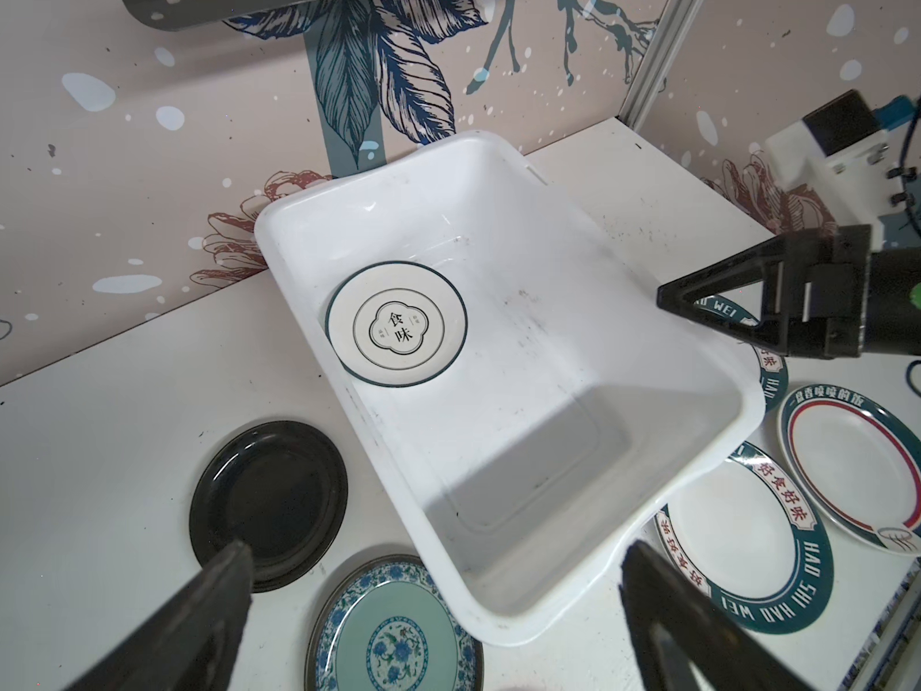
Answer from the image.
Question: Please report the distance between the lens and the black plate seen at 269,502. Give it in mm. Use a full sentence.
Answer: As far as I can tell, the black plate seen at 269,502 is 395 mm from the camera.

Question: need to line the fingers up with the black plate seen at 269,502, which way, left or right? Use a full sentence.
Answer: Relative to my fingers, the black plate seen at 269,502 is on my left.

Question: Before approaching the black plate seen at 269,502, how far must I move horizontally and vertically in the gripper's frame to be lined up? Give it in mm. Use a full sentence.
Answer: The alignment correction needed for the black plate seen at 269,502 in the gripper's frame is 166 mm to the left and 230 mm down.

